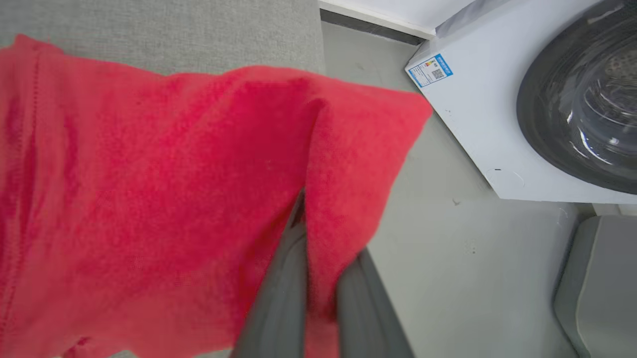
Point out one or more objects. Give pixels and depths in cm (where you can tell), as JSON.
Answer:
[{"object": "pale floor", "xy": [438, 258]}, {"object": "red garment", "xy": [149, 199]}, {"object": "white washing machine", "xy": [497, 124], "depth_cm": 62.4}]

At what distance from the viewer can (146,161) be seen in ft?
0.398

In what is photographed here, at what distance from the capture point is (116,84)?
12.1 centimetres

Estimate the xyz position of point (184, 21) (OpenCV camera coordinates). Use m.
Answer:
(-0.091, -0.105, 0.163)

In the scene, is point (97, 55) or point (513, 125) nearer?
point (97, 55)

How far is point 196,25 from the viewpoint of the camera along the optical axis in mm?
166

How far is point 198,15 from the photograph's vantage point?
16.8 cm

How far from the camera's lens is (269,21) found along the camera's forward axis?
0.646 ft

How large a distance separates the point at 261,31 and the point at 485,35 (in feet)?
1.710

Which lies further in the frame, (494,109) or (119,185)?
(494,109)

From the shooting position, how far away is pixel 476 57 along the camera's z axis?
0.535 m

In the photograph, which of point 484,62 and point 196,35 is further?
point 484,62

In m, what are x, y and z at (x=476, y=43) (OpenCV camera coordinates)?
(0.342, -0.283, 0.513)

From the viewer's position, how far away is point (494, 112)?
606 mm

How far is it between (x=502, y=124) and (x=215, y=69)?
2.347 feet

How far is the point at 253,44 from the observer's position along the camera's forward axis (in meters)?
0.187

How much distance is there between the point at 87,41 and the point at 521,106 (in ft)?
2.412

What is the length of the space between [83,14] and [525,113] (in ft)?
2.452
